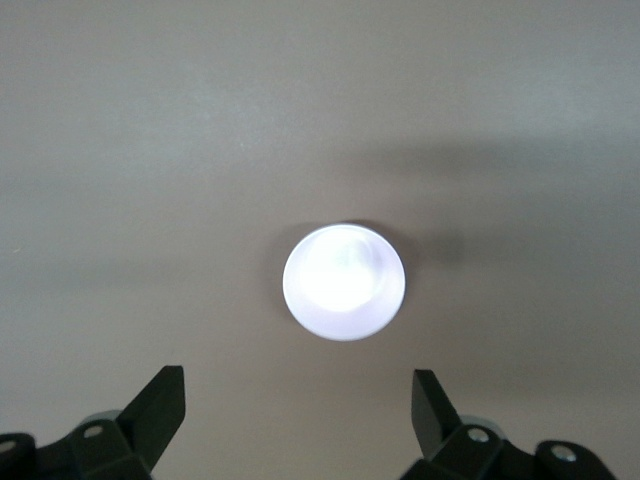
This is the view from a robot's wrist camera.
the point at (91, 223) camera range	0.42 metres
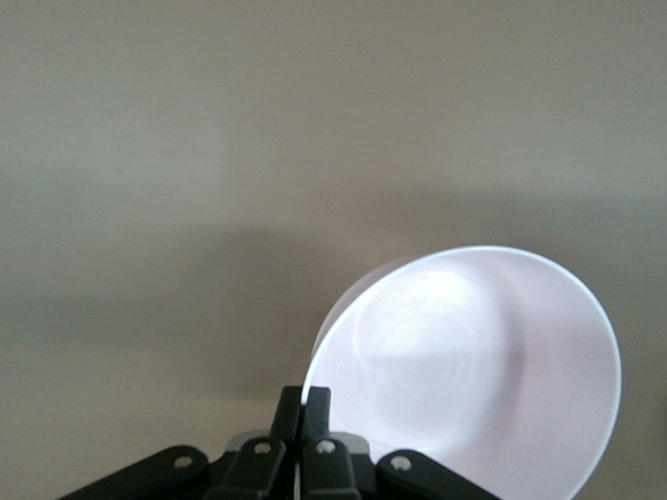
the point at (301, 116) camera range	0.29 metres
